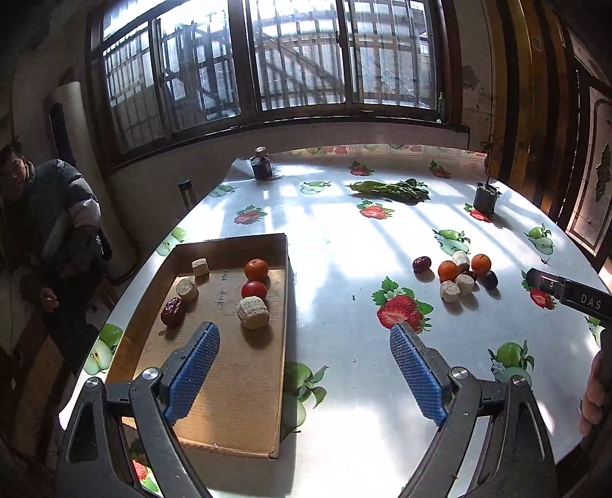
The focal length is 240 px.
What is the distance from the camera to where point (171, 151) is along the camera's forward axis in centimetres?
127.9

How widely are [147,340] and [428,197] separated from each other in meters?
0.629

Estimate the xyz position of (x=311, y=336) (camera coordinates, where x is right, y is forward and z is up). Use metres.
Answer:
(0.008, 0.255, -0.088)

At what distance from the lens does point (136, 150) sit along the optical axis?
4.518 feet

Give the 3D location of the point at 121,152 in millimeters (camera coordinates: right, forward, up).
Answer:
(-1590, 1414, 915)

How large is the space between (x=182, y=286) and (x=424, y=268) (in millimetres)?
347

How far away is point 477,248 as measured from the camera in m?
0.339

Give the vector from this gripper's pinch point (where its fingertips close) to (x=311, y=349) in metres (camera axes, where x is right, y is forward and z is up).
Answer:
(0.007, 0.111, -0.064)

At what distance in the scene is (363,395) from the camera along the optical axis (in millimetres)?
193

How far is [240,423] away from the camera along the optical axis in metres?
0.177

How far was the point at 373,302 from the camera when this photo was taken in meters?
0.283

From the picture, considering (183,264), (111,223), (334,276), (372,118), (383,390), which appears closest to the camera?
(383,390)

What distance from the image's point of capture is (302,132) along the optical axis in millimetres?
1202

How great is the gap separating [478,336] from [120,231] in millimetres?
2223

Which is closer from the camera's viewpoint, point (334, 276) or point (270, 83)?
point (334, 276)

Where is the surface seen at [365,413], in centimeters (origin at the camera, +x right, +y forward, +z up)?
(5.6, 17.8, -14.3)

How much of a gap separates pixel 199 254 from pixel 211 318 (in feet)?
0.448

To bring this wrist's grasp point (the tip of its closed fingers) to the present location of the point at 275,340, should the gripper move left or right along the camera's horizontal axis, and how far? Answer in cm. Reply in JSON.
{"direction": "left", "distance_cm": 3.3}

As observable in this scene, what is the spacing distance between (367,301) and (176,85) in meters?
1.781

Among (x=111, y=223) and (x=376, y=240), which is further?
(x=111, y=223)

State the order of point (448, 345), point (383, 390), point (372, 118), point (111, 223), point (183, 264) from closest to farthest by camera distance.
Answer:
point (383, 390) < point (448, 345) < point (183, 264) < point (372, 118) < point (111, 223)

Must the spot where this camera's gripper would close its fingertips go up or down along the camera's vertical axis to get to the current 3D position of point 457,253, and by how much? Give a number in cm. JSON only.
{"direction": "up", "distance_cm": 4.2}

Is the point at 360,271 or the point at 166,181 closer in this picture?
the point at 360,271

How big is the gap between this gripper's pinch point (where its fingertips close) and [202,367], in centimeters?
6.3

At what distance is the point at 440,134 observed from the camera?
1109 mm

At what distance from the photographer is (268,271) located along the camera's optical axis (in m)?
0.330

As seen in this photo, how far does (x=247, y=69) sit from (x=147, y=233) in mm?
1509
